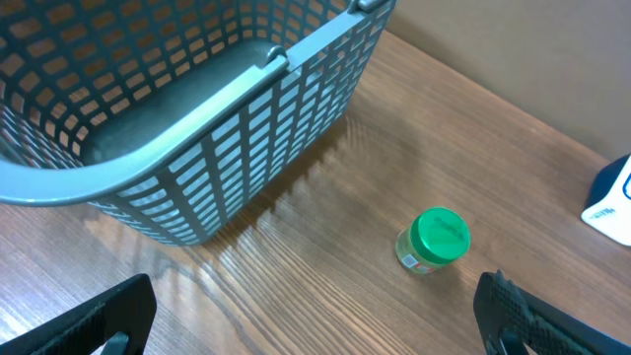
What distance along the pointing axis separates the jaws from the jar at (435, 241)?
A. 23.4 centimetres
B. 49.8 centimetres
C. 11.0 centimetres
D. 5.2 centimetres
A. 23.4 centimetres
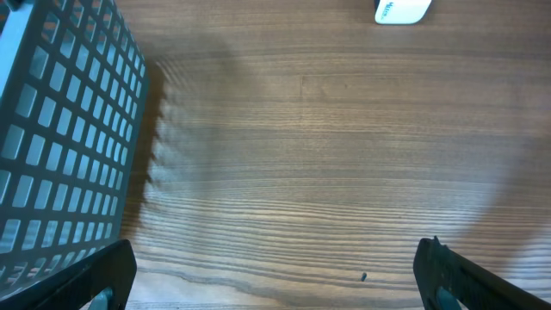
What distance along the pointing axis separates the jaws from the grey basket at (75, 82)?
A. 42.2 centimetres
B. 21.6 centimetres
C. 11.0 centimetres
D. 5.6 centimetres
B. 21.6 centimetres
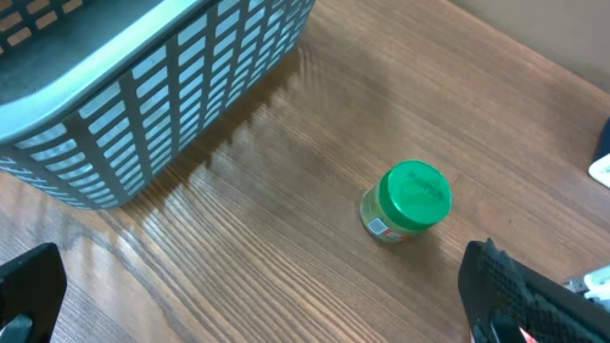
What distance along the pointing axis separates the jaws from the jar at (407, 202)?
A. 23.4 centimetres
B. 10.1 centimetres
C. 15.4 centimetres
A. 23.4 centimetres
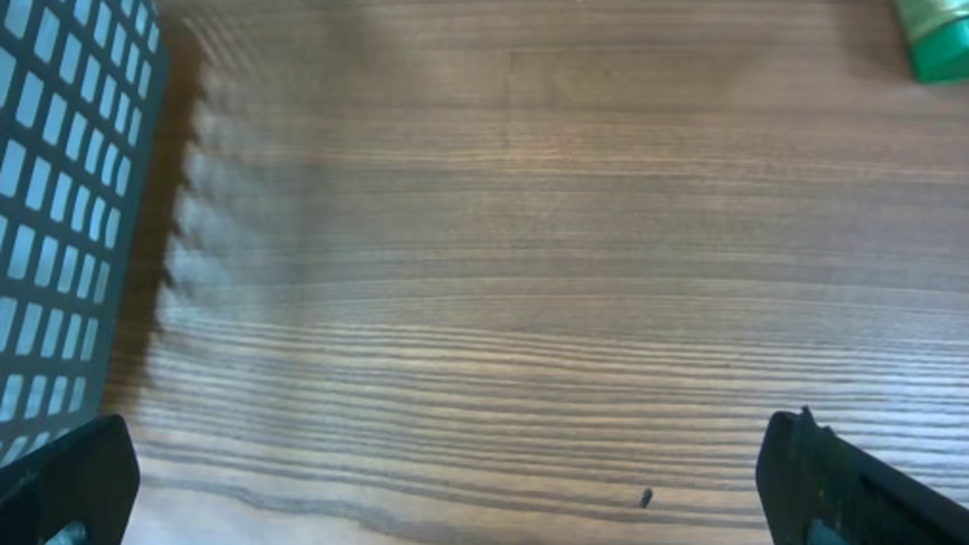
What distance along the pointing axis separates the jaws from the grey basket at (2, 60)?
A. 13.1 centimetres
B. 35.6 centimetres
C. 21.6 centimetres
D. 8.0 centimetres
C. 21.6 centimetres
